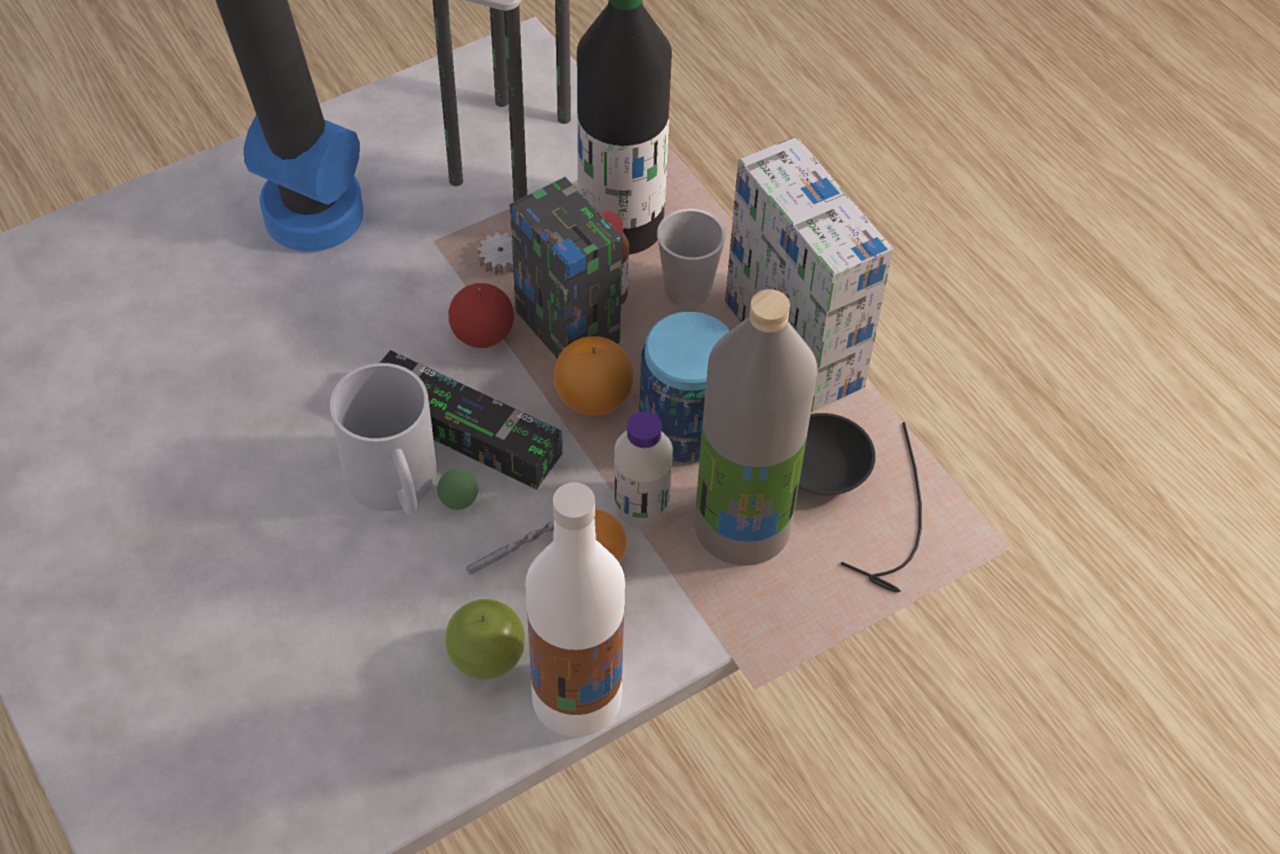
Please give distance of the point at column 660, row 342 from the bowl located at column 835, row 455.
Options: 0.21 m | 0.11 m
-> 0.21 m
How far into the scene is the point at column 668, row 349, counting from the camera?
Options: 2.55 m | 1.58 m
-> 1.58 m
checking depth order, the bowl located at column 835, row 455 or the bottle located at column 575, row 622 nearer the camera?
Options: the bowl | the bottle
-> the bottle
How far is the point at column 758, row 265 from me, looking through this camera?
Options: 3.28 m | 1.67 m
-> 1.67 m
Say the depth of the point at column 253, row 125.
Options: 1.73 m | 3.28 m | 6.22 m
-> 1.73 m
